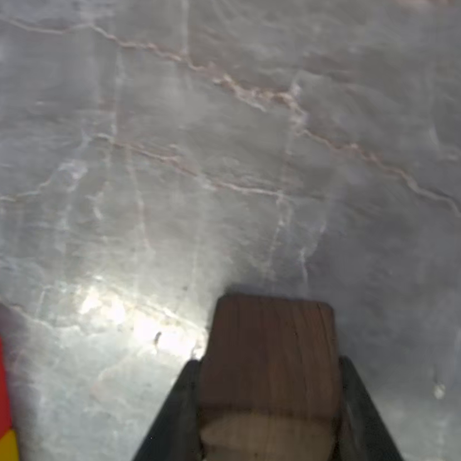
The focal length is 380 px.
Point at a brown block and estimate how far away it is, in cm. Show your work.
Position in the image: (271, 367)
Opposite edges: (198, 400), (338, 414)
Size in the image = sqrt((338 - 198)**2 + (414 - 400)**2) = 141 px
Real size ~ 2.8 cm
Depth = focal length * real size / size in the image = 380 * 2.8 / 141 = 7.5 cm
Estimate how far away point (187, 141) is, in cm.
9.0
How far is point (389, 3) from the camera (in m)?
0.079
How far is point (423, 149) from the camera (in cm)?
8.4
